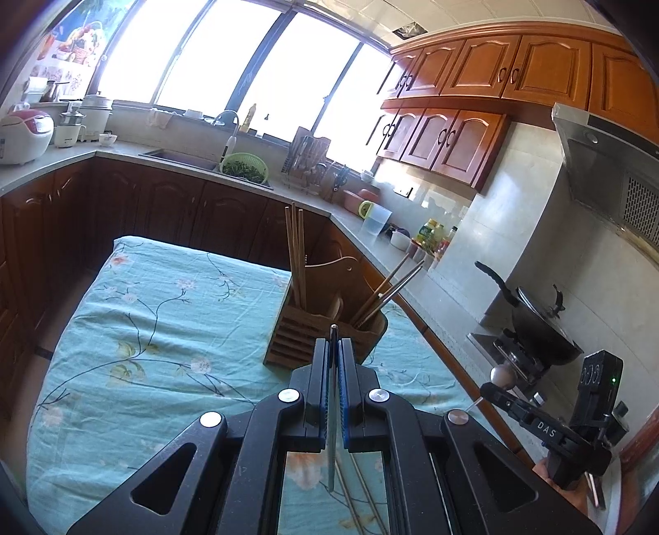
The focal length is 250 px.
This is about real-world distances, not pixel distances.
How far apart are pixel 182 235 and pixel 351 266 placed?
1.256m

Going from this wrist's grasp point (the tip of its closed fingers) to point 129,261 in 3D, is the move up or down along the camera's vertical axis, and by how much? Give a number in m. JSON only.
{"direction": "up", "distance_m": 0.079}

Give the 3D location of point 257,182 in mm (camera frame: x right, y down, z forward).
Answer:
(-483, -641, 1511)

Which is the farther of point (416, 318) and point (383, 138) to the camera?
point (383, 138)

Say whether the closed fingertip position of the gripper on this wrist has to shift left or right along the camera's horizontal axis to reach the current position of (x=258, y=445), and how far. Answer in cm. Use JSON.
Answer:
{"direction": "left", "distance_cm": 1.9}

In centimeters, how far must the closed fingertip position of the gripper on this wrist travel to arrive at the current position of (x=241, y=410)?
25.4

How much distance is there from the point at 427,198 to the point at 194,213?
1.503 meters

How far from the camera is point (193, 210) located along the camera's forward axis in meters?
1.220

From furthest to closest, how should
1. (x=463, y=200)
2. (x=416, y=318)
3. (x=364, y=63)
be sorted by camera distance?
(x=364, y=63)
(x=463, y=200)
(x=416, y=318)

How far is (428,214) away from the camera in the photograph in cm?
161.7

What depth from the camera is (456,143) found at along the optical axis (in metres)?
1.124

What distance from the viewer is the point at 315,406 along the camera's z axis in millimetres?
73

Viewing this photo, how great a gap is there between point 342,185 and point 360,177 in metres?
0.236

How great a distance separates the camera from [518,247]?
0.842 meters

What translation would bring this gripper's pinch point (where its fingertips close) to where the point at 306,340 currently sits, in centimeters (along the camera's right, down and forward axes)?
(-4.0, 5.4, 25.0)

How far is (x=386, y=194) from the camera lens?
6.860 ft

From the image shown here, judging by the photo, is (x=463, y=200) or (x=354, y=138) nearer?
(x=463, y=200)

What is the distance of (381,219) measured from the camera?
5.035 ft

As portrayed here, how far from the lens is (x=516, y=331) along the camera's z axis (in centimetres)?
73.3

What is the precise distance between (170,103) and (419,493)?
7.611ft

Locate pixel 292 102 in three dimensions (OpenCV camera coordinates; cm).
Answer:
(-33.1, -147.0, 171.1)

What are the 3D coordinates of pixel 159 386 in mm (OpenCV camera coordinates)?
(-230, 139, 262)

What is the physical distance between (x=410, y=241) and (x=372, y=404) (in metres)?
1.405

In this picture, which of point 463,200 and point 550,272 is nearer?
point 550,272

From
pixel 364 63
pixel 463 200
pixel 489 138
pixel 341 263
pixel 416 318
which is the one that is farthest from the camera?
pixel 364 63

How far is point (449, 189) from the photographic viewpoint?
1.454 m

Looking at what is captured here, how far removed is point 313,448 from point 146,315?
414 mm
